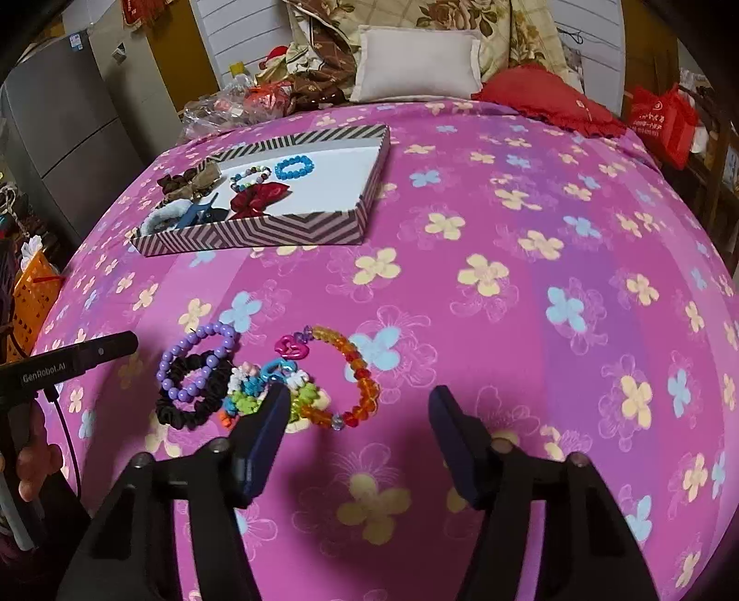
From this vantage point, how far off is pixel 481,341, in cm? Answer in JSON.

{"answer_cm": 16.6}

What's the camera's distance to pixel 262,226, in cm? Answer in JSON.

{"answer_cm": 23.5}

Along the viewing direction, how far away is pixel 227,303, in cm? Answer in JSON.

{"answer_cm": 22.6}

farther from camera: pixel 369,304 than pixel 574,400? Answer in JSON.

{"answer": true}

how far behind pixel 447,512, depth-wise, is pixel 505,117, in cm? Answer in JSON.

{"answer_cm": 30.4}

